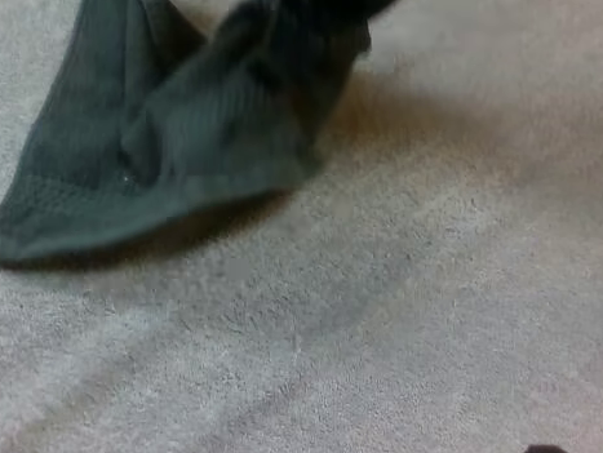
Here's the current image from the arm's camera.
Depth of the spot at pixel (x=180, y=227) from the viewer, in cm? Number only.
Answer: 45.8
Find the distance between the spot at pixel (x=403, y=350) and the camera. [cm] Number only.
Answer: 43.8
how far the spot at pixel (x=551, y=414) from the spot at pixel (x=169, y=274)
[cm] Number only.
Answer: 22.2
